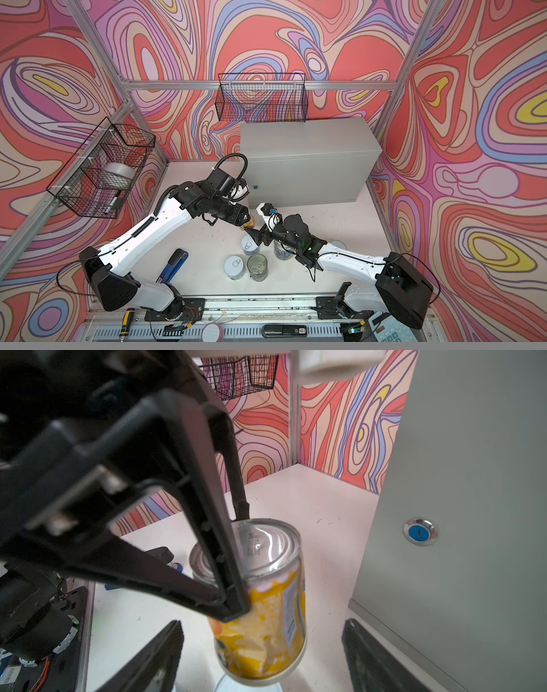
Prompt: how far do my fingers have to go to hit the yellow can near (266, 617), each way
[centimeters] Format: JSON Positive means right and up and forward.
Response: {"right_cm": 0.3, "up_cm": 0.8, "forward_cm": 0.0}

